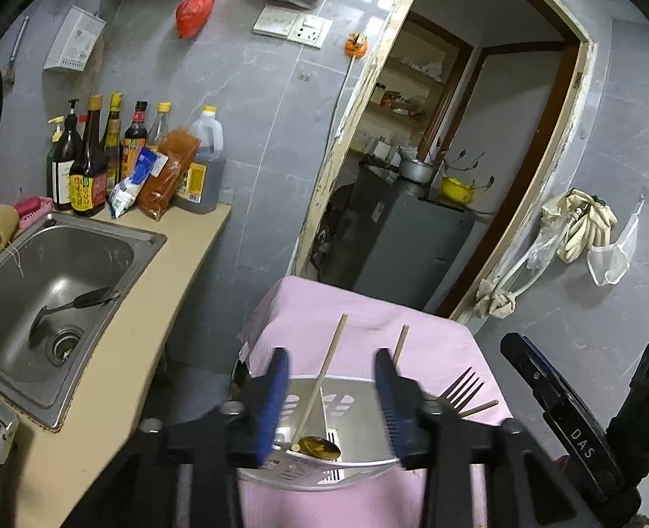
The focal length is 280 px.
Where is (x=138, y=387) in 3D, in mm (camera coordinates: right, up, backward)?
(-212, -134, -235)

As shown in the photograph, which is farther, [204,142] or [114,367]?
[204,142]

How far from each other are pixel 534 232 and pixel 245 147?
3.285ft

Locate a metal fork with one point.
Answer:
(462, 390)

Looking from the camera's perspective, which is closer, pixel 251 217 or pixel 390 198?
pixel 251 217

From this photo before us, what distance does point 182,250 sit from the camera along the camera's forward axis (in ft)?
1.556

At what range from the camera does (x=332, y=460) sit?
152 mm

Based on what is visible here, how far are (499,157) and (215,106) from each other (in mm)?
1344

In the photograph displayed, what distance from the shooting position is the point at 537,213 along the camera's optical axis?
2.570 feet

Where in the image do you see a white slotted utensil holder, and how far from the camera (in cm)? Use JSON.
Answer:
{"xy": [318, 477], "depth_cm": 18.1}

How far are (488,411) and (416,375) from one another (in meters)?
0.173

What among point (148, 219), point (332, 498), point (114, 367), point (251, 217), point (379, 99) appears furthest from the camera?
point (379, 99)

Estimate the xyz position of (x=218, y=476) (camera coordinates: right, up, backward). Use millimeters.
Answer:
(-26, -50, -48)

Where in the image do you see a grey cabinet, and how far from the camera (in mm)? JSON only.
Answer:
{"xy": [403, 251], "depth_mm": 1274}

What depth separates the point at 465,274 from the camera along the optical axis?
1.058 metres

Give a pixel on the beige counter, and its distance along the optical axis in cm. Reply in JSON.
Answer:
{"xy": [126, 376], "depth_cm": 23.9}

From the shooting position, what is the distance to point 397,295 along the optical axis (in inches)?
56.30

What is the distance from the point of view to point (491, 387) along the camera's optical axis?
1.476 feet

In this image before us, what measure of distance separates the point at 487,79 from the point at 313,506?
2.145 meters

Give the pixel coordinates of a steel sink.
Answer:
(54,287)

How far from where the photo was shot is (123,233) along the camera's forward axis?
443mm

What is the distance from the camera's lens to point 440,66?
5.056ft
